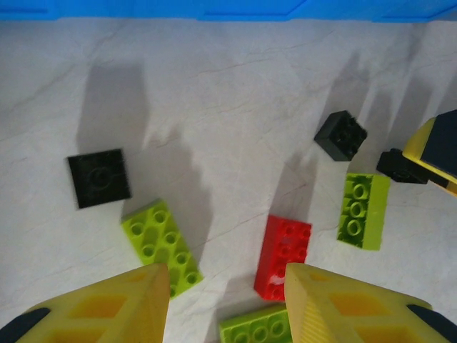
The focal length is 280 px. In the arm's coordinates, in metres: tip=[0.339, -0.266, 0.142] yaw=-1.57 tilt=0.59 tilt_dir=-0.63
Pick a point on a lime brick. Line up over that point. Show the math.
Lime brick: pixel (162, 245)
Spot straight below the gripper: (169, 227)
Error right in the image ~ -0.005 m
Error up in the image ~ -0.012 m
Image right, in the arm's axes = (cos(yaw), sin(yaw)) = (cos(-1.57), sin(-1.57)) = (0.001, -1.000)
Image up, in the arm's axes = (-sin(yaw), cos(yaw)) = (1.000, 0.001)
Move = error right * image right + error up * image up = -0.005 * (0.001, -1.000) + (-0.012) * (1.000, 0.001) = (-0.012, 0.005) m
Goal = tip + move = (0.339, -0.266) + (-0.012, 0.005) = (0.327, -0.261) m
Distance to move = sqrt((-0.012)**2 + 0.005**2) = 0.013 m
Lined up already (within 0.02 m)? 0.013 < 0.02, so yes
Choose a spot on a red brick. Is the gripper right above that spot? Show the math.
Red brick: pixel (283, 256)
Spot straight below the gripper: (169, 227)
Error right in the image ~ 0.085 m
Error up in the image ~ -0.028 m
Image right, in the arm's axes = (cos(yaw), sin(yaw)) = (cos(-1.57), sin(-1.57)) = (0.001, -1.000)
Image up, in the arm's axes = (-sin(yaw), cos(yaw)) = (1.000, 0.001)
Move = error right * image right + error up * image up = 0.085 * (0.001, -1.000) + (-0.028) * (1.000, 0.001) = (-0.028, -0.085) m
Goal = tip + move = (0.339, -0.266) + (-0.028, -0.085) = (0.311, -0.351) m
Distance to move = sqrt((-0.028)**2 + (-0.085)**2) = 0.089 m
Lined up (within 0.02 m)? 0.089 >= 0.02, so no
